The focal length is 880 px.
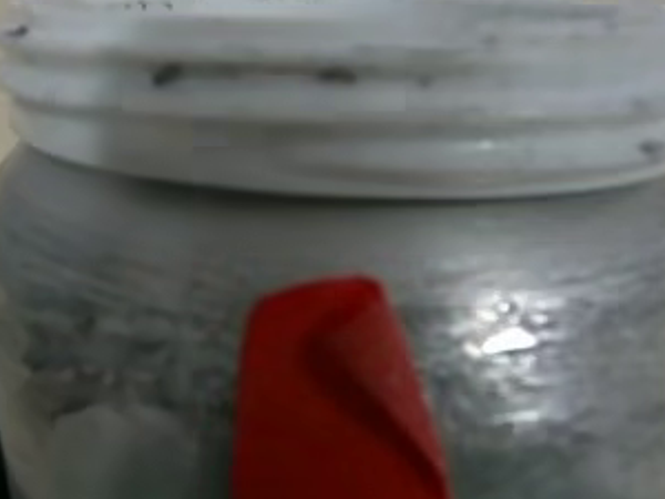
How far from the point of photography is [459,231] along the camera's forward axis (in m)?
0.057

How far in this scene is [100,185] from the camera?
2.20 inches

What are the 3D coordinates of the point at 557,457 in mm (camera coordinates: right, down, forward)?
(14, 13, 57)

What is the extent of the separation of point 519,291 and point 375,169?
0.012 meters

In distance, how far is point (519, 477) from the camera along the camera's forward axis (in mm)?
56

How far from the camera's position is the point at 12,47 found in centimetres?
5.8

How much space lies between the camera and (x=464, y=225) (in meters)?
0.057

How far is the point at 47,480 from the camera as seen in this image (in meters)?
0.056

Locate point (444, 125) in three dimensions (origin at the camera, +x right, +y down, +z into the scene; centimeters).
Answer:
(0.7, -0.8, 5.6)

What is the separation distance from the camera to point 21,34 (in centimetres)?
5.8

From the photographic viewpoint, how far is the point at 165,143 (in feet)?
0.180

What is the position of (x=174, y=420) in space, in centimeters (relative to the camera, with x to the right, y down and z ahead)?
(-1.0, 1.1, 5.4)

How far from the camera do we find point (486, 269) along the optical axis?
57 millimetres
